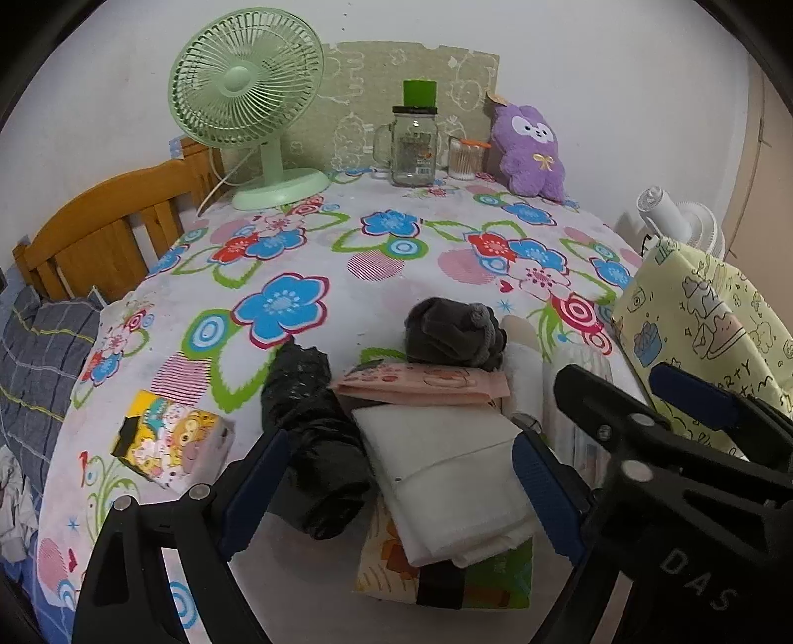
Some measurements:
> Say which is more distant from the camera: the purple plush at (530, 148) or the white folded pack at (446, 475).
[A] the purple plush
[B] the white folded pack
A
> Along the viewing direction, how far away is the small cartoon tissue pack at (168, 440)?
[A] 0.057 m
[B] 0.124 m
B
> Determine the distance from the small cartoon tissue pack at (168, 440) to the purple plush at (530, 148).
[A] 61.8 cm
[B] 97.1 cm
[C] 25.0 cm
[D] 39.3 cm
A
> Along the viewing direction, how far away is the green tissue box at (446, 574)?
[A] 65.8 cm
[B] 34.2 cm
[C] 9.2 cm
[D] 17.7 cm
C
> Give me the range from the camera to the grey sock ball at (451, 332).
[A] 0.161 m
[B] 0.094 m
A
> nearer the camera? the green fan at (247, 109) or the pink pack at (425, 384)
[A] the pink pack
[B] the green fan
A
